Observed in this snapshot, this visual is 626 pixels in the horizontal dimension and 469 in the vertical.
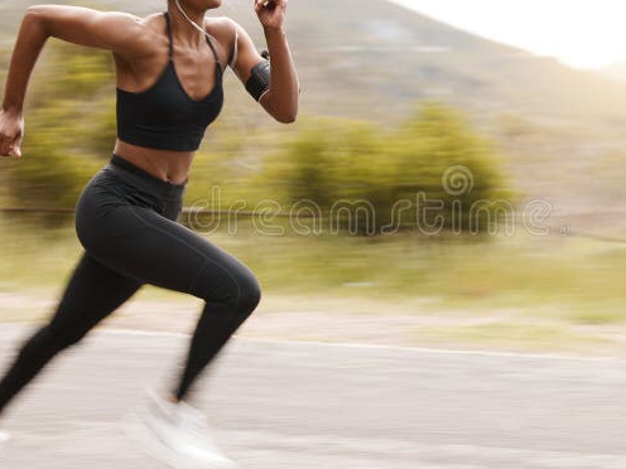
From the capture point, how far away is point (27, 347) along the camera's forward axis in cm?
404

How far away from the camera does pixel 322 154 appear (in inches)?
407

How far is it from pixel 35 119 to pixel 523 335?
5.74 meters

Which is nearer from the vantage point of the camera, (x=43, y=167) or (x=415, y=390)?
(x=415, y=390)

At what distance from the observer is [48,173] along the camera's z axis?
11.3 meters

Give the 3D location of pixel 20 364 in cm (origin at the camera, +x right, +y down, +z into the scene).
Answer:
(-93, 41, 405)

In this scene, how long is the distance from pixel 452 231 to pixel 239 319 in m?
6.25

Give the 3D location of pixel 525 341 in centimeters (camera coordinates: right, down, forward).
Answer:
(122, 61, 718)

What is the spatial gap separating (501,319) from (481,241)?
196cm

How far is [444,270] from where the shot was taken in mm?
9441

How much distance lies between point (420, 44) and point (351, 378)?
191 ft

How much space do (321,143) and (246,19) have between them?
47586 millimetres

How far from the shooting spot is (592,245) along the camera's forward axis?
10445 millimetres

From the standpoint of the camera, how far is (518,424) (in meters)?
5.00

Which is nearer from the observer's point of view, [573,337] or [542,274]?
[573,337]

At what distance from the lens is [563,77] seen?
45038 millimetres

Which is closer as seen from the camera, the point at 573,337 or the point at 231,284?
the point at 231,284

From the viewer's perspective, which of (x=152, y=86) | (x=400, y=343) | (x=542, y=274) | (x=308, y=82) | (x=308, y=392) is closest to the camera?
(x=152, y=86)

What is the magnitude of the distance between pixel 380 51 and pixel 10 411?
46.4 meters

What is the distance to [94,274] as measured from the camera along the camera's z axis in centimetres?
397

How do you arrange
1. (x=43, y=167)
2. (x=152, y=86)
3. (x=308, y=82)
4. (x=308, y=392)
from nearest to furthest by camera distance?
(x=152, y=86) → (x=308, y=392) → (x=43, y=167) → (x=308, y=82)

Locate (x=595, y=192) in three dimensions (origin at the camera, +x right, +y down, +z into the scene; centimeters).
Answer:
(319, -48, 1407)

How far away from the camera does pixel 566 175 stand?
566 inches
